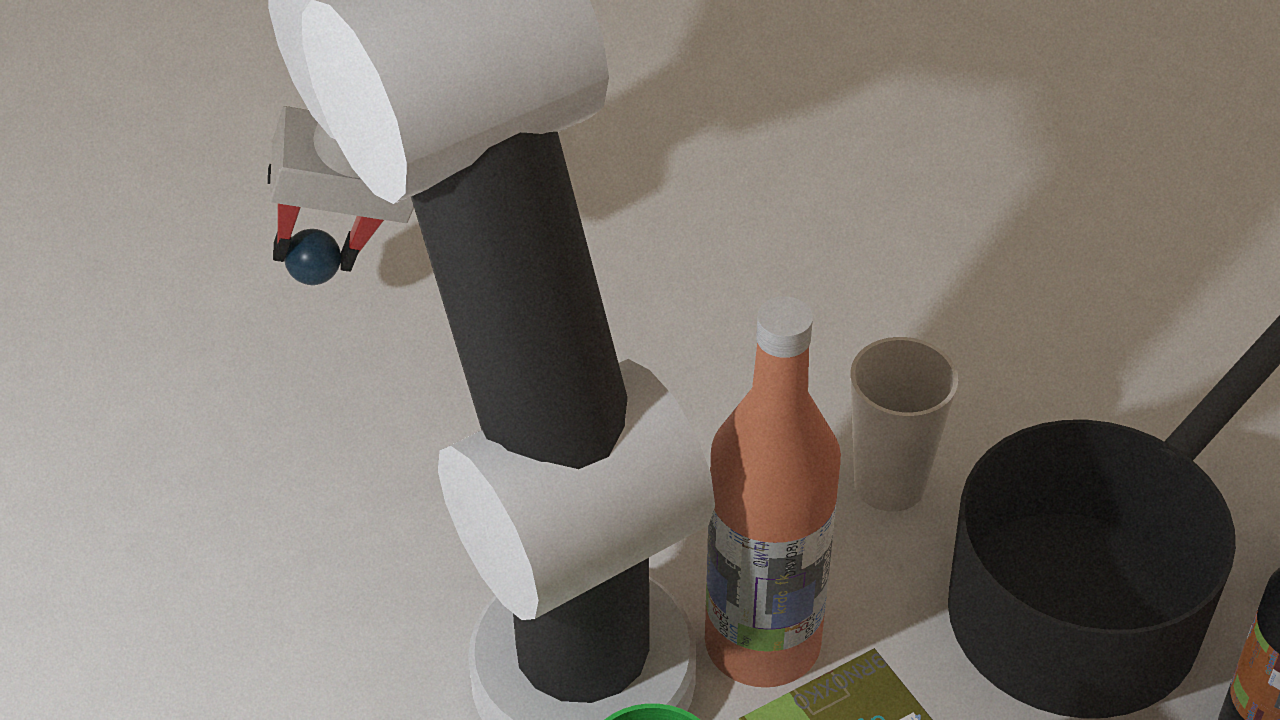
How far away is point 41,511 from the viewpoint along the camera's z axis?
1.406 metres

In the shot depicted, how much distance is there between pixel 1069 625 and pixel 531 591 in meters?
0.333

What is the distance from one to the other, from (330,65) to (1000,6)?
900mm

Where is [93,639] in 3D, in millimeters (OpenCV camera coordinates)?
(-356, 182, 1333)

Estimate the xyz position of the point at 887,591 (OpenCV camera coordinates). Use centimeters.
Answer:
(16.4, 15.4, 135.7)

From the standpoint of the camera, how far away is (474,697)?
4.223 feet

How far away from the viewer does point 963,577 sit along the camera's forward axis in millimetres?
1285

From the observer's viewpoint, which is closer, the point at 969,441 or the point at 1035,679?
the point at 1035,679

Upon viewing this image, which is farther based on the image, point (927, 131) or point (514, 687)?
point (927, 131)

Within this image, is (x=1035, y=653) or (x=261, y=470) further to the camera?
(x=261, y=470)

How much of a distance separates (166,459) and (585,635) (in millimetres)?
391

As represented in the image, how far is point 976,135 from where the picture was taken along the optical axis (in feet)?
5.477

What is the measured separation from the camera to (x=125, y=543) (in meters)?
1.387

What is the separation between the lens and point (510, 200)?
104.6 centimetres

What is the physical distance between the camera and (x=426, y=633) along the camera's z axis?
1335mm

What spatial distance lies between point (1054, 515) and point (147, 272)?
70.3 cm

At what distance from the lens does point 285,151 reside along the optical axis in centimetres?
131.6
